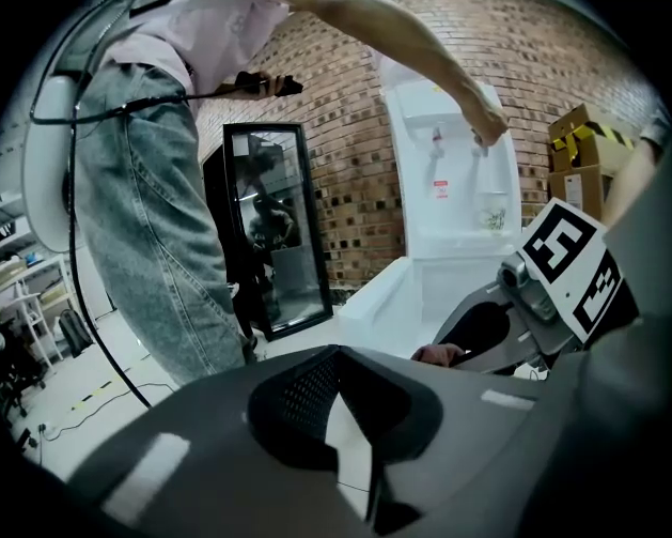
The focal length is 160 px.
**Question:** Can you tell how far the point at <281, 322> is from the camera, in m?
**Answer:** about 0.783 metres

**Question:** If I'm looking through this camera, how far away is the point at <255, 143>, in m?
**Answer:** about 0.571 metres

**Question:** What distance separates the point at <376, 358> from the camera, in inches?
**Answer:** about 3.2 inches

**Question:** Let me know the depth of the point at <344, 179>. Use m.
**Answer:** about 0.772 metres

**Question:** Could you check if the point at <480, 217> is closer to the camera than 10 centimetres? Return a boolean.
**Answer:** false

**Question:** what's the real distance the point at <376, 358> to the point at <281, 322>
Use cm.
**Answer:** about 79.5 centimetres

